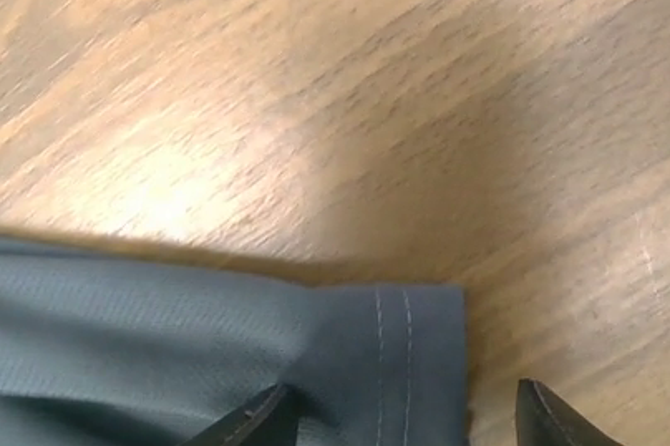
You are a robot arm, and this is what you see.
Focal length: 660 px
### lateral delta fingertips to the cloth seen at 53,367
Lining my fingers up with the cloth seen at 53,367 takes a sideways move of 80 millimetres left.

